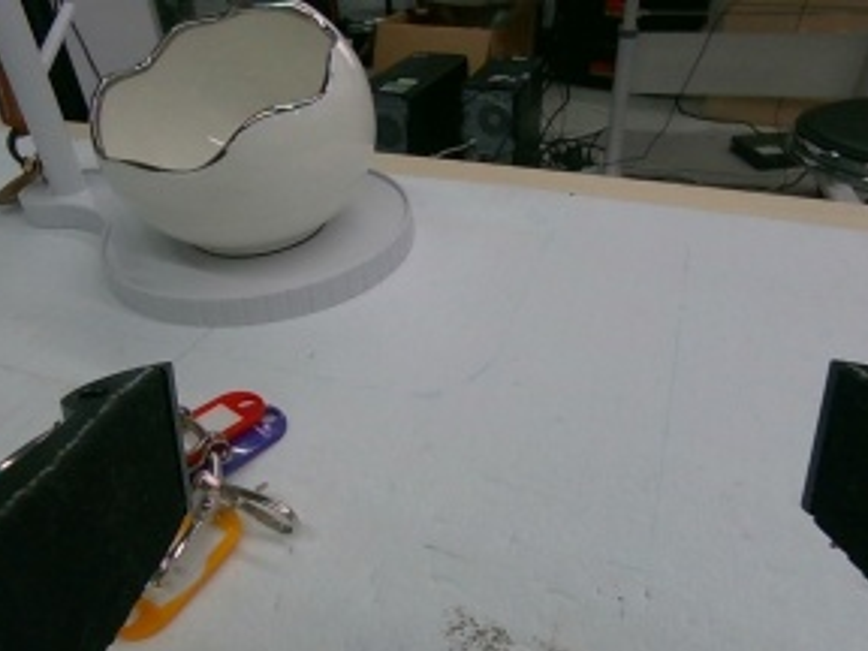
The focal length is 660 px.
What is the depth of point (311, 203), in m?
0.303
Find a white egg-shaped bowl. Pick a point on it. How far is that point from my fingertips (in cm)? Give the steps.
Where the fingertips would meet: pixel (477, 398), depth ≈ 11.2 cm
White egg-shaped bowl: pixel (197, 179), depth ≈ 27.2 cm
Forward = object depth - fingertip depth = 27.2 - 11.2 = 16.0 cm
Right of the fingertips ≈ -10.4 cm
Down from the fingertips ≈ -8.2 cm
Total distance = √(forward² + right² + down²) = √(16.0² + (-10.4)² + (-8.2)²) = 20.8 cm
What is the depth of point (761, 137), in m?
2.065
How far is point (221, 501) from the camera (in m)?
0.207
